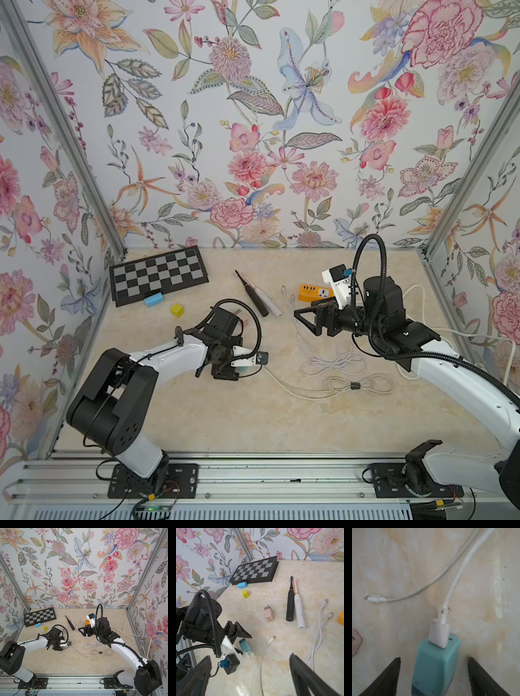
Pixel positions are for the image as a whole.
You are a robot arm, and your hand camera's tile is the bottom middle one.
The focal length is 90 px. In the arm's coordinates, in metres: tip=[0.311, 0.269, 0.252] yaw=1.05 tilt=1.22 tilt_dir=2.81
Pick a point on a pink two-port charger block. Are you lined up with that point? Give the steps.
Pink two-port charger block: pixel (269, 615)
Spot straight below the gripper: (290, 683)
Error right in the picture ≈ -0.022 m
Error up in the picture ≈ 0.191 m
Picture right, in the arm's axes = (cos(yaw), sin(yaw)) = (cos(1.05), sin(1.05)) = (0.498, 0.867)
Picture up, in the arm's axes = (-sin(yaw), cos(yaw)) = (-0.867, 0.498)
Move = error right · picture right + error up · picture up = -0.022 · (0.498, 0.867) + 0.191 · (-0.867, 0.498) = (-0.177, 0.076) m
Target = tip + move = (0.311, 0.269) + (-0.177, 0.076) = (0.134, 0.345) m
Distance to move = √((-0.177)² + 0.076²) = 0.193 m
Lined up (within 0.02 m)? 0.193 ≥ 0.02, so no
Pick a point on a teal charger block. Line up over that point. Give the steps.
Teal charger block: pixel (244, 646)
Spot straight below the gripper: (290, 683)
Error right in the picture ≈ -0.124 m
Error up in the picture ≈ 0.098 m
Picture right, in the arm's axes = (cos(yaw), sin(yaw)) = (cos(1.05), sin(1.05)) = (0.498, 0.867)
Picture up, in the arm's axes = (-sin(yaw), cos(yaw)) = (-0.867, 0.498)
Move = error right · picture right + error up · picture up = -0.124 · (0.498, 0.867) + 0.098 · (-0.867, 0.498) = (-0.147, -0.059) m
Target = tip + move = (0.311, 0.269) + (-0.147, -0.059) = (0.164, 0.210) m
Distance to move = √((-0.147)² + (-0.059)²) = 0.158 m
Lined up before the move (within 0.02 m)? 0.158 ≥ 0.02, so no
